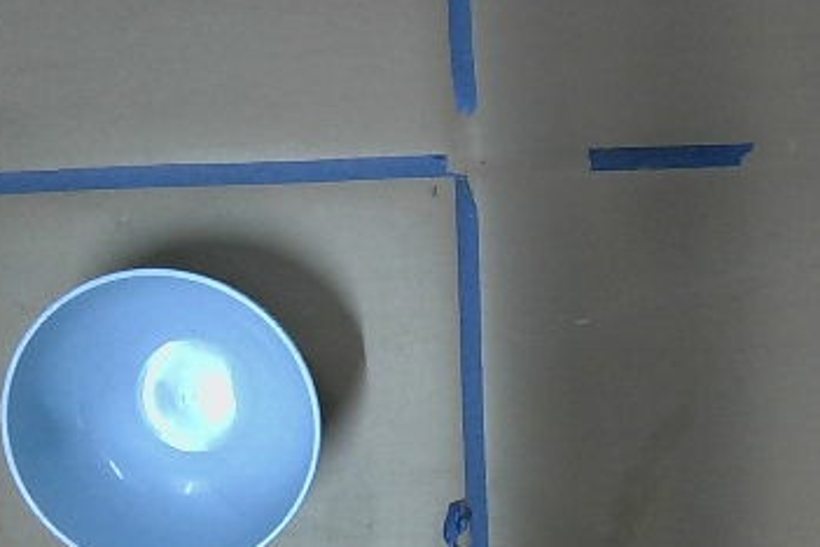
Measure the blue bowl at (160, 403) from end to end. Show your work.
Actual size ≈ 13.8 cm
Opposite edges: (47, 310), (273, 536)
Size in the image = √((273 - 47)² + (536 - 310)²) = 320 px
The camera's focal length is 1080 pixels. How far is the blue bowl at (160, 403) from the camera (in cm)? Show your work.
Depth = focal length · actual size / size in the image = 1080 · 13.8 / 320 = 46.6 cm
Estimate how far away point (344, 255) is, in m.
0.500
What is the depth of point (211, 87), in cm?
48.6
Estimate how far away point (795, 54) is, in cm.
48.2
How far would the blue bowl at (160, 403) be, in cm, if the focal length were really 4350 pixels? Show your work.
Depth = focal length · actual size / size in the image = 4350 · 13.8 / 320 = 187.6 cm
